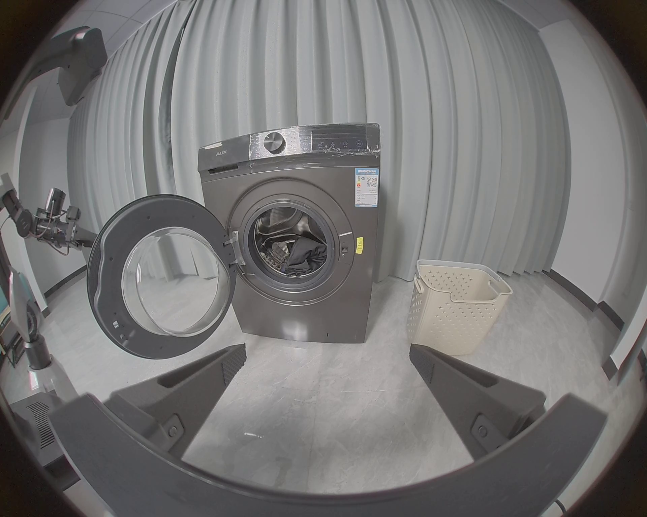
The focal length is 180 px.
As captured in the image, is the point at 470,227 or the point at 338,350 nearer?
the point at 338,350

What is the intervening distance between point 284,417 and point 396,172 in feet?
4.21

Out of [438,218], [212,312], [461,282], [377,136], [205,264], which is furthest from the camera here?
[205,264]

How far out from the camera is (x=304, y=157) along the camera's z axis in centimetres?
44.9

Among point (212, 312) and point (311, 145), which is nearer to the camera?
point (311, 145)

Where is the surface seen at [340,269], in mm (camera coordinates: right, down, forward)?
(54, 40, 590)

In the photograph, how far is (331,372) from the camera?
62.0 cm

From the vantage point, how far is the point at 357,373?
613 mm

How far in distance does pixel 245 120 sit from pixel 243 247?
0.87 m

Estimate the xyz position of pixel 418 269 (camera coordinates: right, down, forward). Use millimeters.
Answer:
(377, 45, 654)

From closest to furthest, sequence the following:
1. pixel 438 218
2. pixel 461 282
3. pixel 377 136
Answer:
pixel 377 136 → pixel 461 282 → pixel 438 218

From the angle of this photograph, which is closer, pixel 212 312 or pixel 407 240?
pixel 212 312

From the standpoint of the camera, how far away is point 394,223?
1071mm

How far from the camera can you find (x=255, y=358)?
26.73 inches

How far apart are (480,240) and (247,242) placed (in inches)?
58.69

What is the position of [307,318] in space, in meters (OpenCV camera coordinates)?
(-0.066, 0.246, 0.691)

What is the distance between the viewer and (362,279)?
593 millimetres

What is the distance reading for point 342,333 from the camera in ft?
2.33

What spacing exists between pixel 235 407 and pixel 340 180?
2.735ft

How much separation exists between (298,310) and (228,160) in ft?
1.93

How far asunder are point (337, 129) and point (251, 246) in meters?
0.47

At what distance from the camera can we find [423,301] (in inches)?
23.09

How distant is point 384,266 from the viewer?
1.17m
